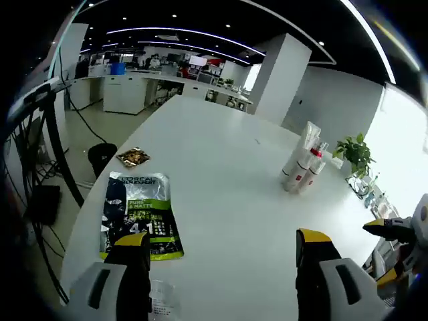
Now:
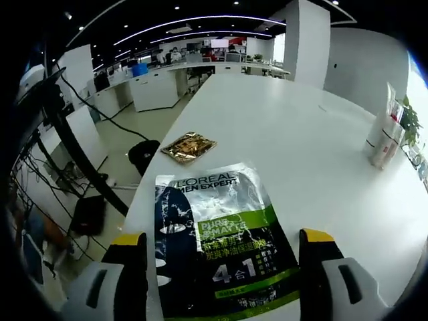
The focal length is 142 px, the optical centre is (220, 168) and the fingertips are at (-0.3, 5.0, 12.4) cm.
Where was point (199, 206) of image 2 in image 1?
[131, 192]
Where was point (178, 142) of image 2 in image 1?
[128, 152]
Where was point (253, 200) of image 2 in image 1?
[161, 195]
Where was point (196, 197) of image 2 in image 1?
[130, 187]
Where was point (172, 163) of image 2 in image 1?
[122, 166]
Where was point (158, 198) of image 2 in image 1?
[109, 185]
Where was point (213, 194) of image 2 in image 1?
[139, 187]
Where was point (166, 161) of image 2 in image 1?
[118, 164]
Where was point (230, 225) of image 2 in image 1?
[144, 204]
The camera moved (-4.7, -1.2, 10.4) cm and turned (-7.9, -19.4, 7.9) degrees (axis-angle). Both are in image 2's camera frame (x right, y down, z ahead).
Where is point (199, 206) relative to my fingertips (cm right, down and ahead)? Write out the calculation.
Same point in image 1: (131, 192)
Lens distortion: too large to triangulate
Depth by eye: about 13.0 cm
Right of the camera = (x - centre x) * depth / focal length = (199 - 220) * 13.0 / 142 = -1.9 cm
Down from the camera = (y - centre y) * depth / focal length = (206 - 168) * 13.0 / 142 = 3.5 cm
Offset = (right, down, depth) - fingertips = (-1.9, 3.5, 13.0) - (-0.3, 5.0, 12.4) = (-1.6, -1.5, 0.6) cm
If I closed now, would that point be between the fingertips? maybe
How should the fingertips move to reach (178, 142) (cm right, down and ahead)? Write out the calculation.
Same point in image 1: (128, 152)
Lens distortion: too large to triangulate
Depth by eye: about 20.7 cm
Right of the camera: about -6.4 cm
Down from the camera: about -4.1 cm
Offset = (right, down, depth) - fingertips = (-6.4, -4.1, 20.7) - (-0.3, 5.0, 12.4) = (-6.1, -9.1, 8.3) cm
If I closed now, would that point be between the fingertips? no
